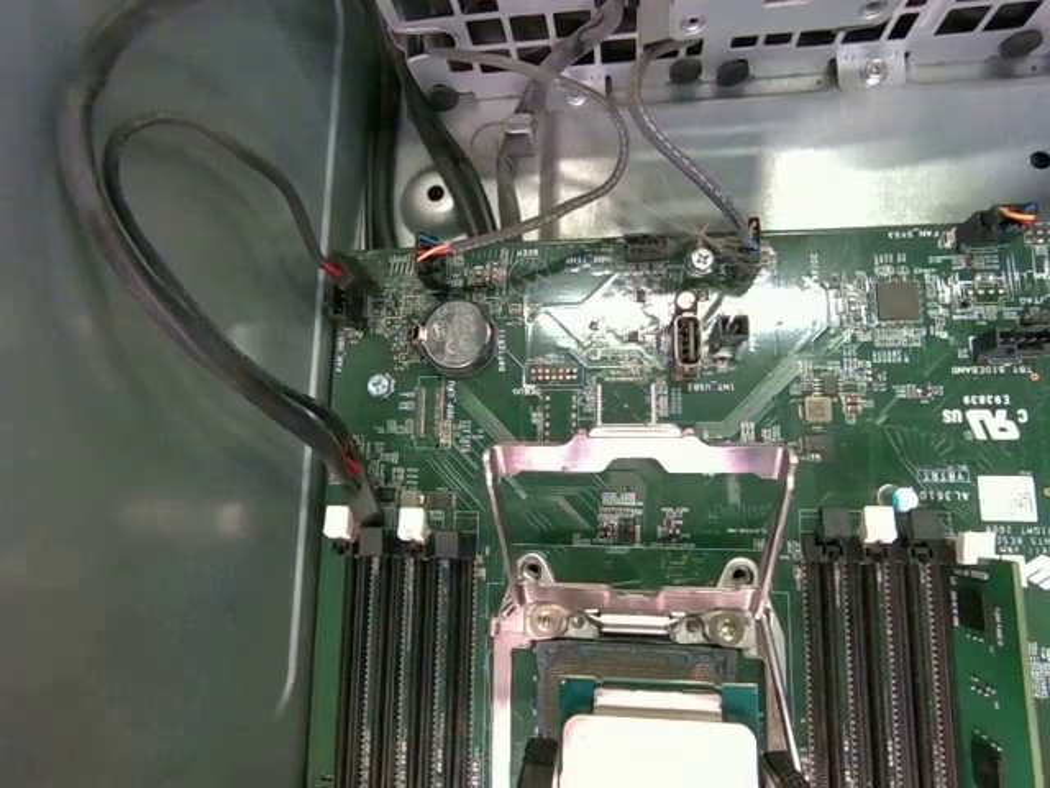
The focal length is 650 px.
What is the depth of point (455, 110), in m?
0.223
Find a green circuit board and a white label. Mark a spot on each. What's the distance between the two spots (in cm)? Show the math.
Green circuit board: pixel (855, 370), depth ~ 17.6 cm
White label: pixel (1004, 496), depth ~ 16.6 cm
Offset in the image plane ~ 4.7 cm
Depth offset = 17.6 - 16.6 = 1.0 cm
Distance = sqrt(offset in the image plane**2 + depth offset**2) = sqrt(4.7**2 + 1.0**2) = 4.8 cm
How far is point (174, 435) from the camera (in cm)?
13.2
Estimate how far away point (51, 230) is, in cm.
10.3
